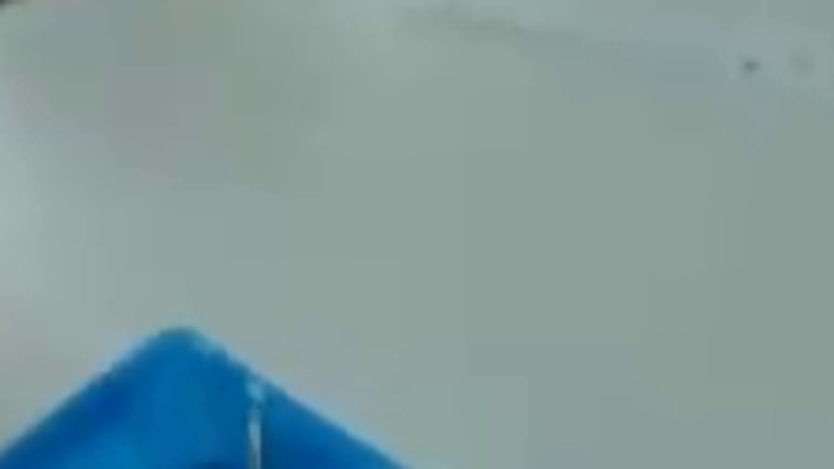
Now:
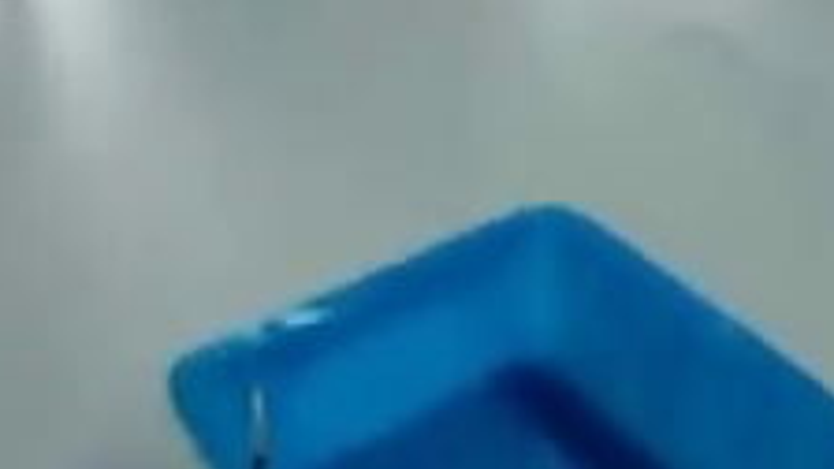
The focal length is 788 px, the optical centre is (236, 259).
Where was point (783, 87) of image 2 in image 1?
[528, 49]
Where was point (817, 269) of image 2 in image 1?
[553, 269]
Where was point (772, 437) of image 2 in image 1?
out of view
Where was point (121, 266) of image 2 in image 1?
out of view
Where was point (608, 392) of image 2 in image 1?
out of view
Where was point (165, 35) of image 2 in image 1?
out of view
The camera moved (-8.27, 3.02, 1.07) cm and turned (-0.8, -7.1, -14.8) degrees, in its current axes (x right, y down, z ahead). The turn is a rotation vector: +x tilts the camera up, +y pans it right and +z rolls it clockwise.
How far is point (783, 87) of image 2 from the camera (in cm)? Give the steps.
In image 1: (528, 49)
Lens distortion: too large to triangulate
Depth by eye ≈ 37.5 cm
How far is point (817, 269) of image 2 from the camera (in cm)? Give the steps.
In image 1: (553, 269)
Lens distortion: too large to triangulate
Depth by eye ≈ 25.0 cm
